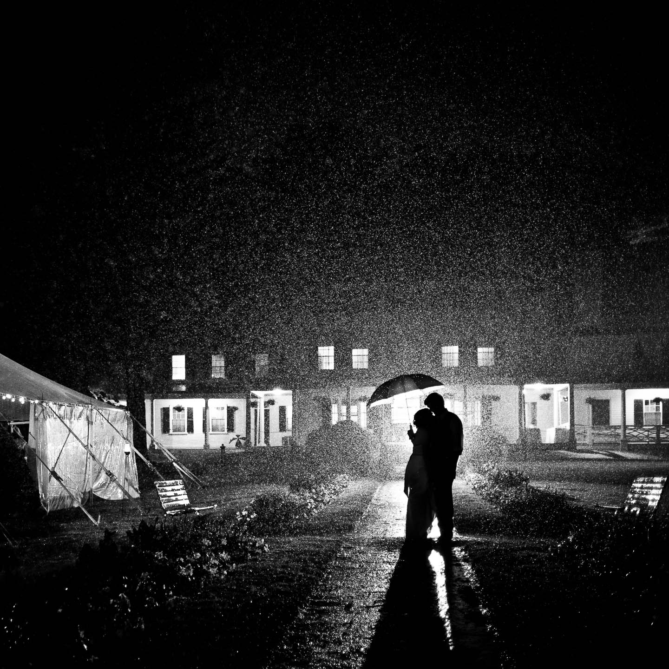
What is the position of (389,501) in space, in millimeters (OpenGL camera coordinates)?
(1033, -3153, -12742)

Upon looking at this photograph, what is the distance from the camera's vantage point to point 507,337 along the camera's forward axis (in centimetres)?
3344

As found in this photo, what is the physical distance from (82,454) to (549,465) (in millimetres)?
14282

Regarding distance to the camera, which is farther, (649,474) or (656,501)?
(649,474)

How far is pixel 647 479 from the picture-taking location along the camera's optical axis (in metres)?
9.35

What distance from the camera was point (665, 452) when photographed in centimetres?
2602

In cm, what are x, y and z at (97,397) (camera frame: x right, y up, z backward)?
(-564, -151, -1603)

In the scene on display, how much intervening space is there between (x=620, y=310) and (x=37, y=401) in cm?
3085

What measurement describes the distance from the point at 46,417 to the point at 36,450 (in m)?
0.63

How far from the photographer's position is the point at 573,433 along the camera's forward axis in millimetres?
29812

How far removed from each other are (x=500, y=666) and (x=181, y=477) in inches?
550

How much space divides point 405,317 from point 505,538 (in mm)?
26278

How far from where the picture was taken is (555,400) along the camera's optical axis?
110ft

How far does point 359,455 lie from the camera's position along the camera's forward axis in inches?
818

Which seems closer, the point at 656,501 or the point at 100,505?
the point at 656,501

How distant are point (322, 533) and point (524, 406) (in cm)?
2426

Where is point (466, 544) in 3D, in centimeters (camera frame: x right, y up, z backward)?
(159, -254, -815)

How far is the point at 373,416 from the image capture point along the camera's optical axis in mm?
31344

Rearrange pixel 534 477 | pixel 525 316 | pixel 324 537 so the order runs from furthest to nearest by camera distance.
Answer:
pixel 525 316 → pixel 534 477 → pixel 324 537

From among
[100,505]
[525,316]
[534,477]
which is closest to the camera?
[100,505]

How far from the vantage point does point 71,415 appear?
13.1 meters

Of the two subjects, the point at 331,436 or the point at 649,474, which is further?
the point at 331,436

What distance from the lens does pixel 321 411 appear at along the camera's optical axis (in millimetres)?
33562
